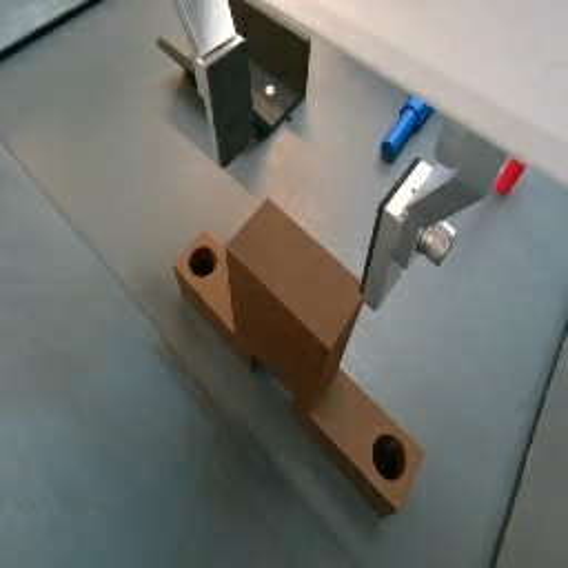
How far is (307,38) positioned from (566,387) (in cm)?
29.1

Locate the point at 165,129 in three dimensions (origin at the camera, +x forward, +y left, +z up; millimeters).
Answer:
(334, 109, 112)

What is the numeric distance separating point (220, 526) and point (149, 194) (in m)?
0.217

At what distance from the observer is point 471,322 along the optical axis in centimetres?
26.2

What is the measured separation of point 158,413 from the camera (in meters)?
0.191

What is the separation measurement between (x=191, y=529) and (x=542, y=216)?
340 mm

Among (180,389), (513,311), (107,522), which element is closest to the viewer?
(107,522)

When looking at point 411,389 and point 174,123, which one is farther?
point 174,123

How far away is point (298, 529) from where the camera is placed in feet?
0.618

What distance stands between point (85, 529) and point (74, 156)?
269 millimetres

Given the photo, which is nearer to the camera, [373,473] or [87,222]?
[373,473]

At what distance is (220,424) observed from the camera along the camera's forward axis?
0.210 m

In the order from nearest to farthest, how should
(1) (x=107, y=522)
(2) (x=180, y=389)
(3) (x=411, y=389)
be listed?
1. (1) (x=107, y=522)
2. (2) (x=180, y=389)
3. (3) (x=411, y=389)

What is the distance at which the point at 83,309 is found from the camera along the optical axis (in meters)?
0.216

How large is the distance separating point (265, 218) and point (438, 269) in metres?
0.179

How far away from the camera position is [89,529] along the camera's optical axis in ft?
0.434

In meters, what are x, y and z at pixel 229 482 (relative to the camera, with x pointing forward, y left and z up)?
(0.185, 0.026, -0.080)

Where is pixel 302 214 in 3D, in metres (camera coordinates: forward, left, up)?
(0.298, -0.022, 0.045)

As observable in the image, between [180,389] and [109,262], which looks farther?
[109,262]

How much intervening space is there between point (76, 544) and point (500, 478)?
0.236 m

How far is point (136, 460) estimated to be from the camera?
16.4cm

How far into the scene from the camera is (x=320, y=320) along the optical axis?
5.75 inches

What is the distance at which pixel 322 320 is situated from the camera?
0.146 m
